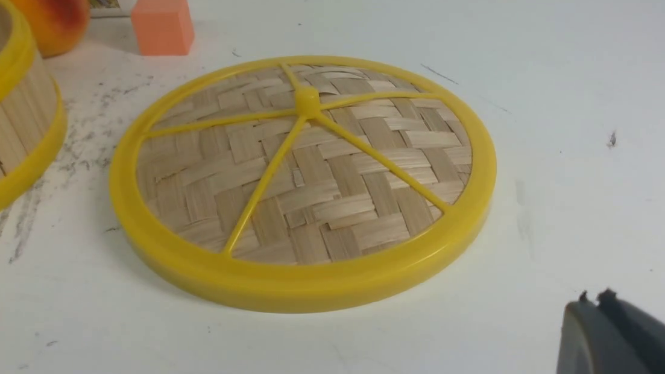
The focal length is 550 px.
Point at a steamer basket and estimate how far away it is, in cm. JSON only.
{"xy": [303, 175], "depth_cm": 28.5}
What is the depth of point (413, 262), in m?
0.26
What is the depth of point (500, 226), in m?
0.30
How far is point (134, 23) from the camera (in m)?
0.42
